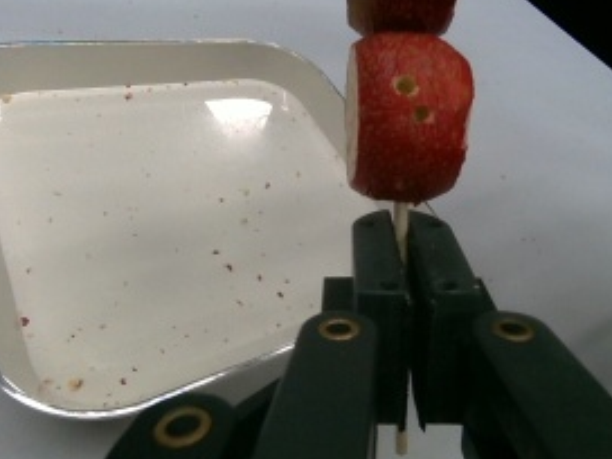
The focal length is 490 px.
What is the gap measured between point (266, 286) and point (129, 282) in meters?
0.04

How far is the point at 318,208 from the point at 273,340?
6.3 cm

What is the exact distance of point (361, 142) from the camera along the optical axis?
83 millimetres

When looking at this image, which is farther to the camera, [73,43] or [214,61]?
[214,61]

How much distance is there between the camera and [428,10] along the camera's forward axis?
3.34 inches

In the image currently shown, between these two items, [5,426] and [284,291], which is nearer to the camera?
[5,426]

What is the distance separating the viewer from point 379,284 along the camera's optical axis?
0.08 meters

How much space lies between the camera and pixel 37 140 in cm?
18.4

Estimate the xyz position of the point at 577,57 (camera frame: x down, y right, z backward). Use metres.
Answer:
(-0.150, 0.237, -0.405)

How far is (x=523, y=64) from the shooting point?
0.36 m

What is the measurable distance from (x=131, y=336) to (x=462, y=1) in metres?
0.40

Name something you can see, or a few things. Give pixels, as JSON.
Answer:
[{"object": "thin wooden skewer", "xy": [399, 219]}]

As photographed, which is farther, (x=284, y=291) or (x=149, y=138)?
(x=149, y=138)

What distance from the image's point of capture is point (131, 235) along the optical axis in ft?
0.55

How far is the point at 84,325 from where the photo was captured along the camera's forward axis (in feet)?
0.48

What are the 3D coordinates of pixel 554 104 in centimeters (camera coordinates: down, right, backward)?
(-8.9, 17.6, -33.1)

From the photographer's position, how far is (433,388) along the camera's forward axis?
0.07 m

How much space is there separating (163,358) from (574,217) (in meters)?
0.22
